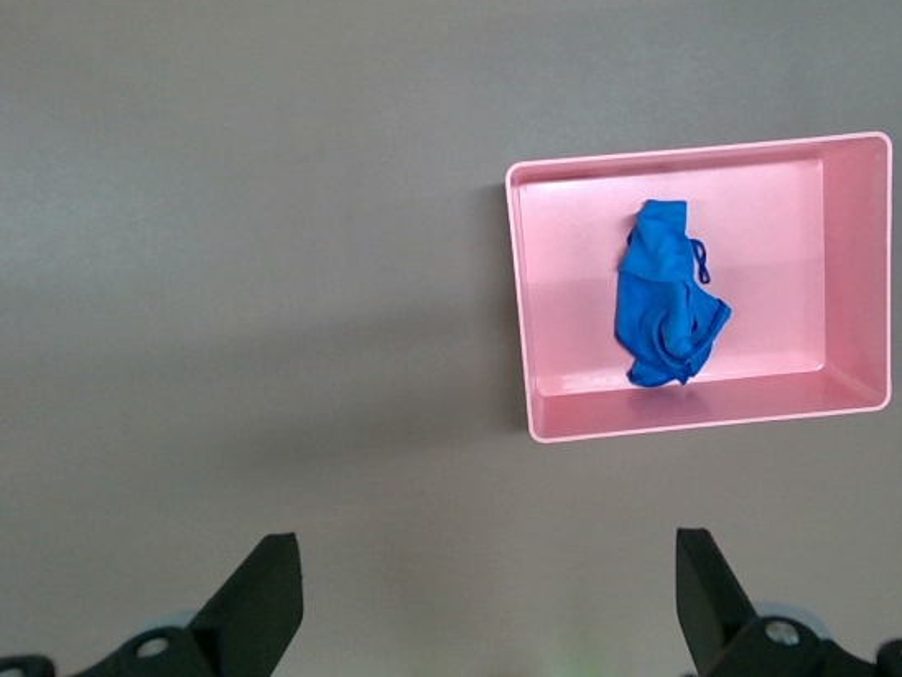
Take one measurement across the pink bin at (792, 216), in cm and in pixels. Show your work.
Actual size ≈ 33.6 cm
Edges: (518, 303), (889, 270)
Apparent size = sqrt((889 - 518)^2 + (303 - 270)^2) = 372 px
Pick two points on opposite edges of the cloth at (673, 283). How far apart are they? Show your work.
Actual size ≈ 17.3 cm
Edges: (673, 201), (673, 379)
Apparent size = 379 - 201 = 178 px
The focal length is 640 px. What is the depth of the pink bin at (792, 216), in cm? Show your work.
Distance = focal length * actual size / apparent size = 640 * 33.6 / 372 = 57.8 cm
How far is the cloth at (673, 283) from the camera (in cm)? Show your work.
Distance = focal length * actual size / apparent size = 640 * 17.3 / 178 = 62.2 cm
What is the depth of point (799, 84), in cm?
60.6
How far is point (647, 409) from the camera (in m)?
0.602
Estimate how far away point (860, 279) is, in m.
0.583
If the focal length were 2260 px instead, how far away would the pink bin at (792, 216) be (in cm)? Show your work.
Distance = focal length * actual size / apparent size = 2260 * 33.6 / 372 = 204.1 cm
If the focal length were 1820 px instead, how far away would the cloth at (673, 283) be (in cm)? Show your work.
Distance = focal length * actual size / apparent size = 1820 * 17.3 / 178 = 176.9 cm
